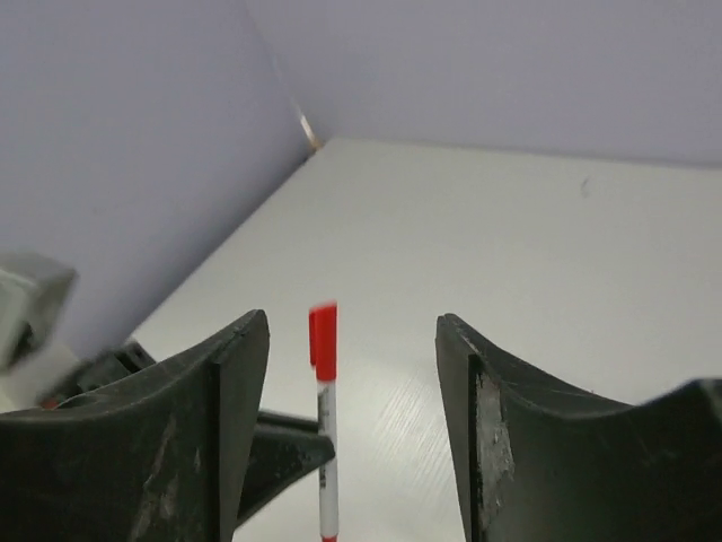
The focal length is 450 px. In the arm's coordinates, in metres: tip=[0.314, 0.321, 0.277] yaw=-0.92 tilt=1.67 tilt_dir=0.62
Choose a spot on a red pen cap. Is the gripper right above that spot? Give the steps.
Red pen cap: pixel (322, 316)
Spot straight below the gripper: (488, 535)
Offset right in the picture ≈ -0.039 m
Offset up in the picture ≈ 0.046 m
Picture right, in the arm's axes = (cos(yaw), sin(yaw)) = (cos(-0.92), sin(-0.92)) = (0.606, -0.796)
Picture up, in the arm's axes = (-sin(yaw), cos(yaw)) = (0.796, 0.606)
Move = offset right × picture right + offset up × picture up = -0.039 × (0.606, -0.796) + 0.046 × (0.796, 0.606) = (0.013, 0.059) m
Goal = tip + move = (0.314, 0.321) + (0.013, 0.059) = (0.327, 0.380) m
Length of the move = √(0.013² + 0.059²) = 0.060 m
Lined up (within 0.02 m)? 0.060 ≥ 0.02, so no
